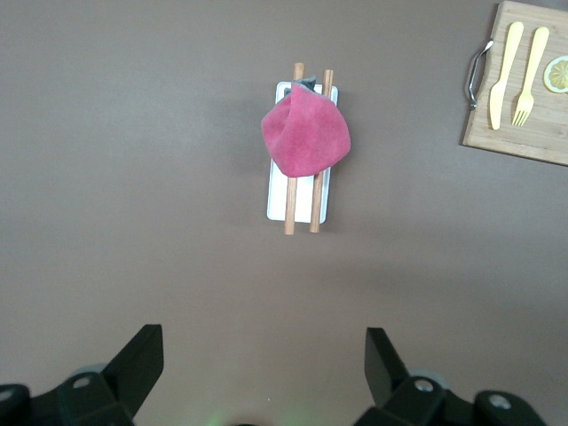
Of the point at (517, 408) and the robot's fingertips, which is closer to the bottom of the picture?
the point at (517, 408)
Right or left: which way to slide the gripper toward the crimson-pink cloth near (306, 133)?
right
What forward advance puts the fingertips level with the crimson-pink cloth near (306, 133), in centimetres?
30.3 cm
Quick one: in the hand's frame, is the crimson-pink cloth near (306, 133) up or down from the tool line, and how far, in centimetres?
14.6 cm up
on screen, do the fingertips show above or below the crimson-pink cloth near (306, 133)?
below
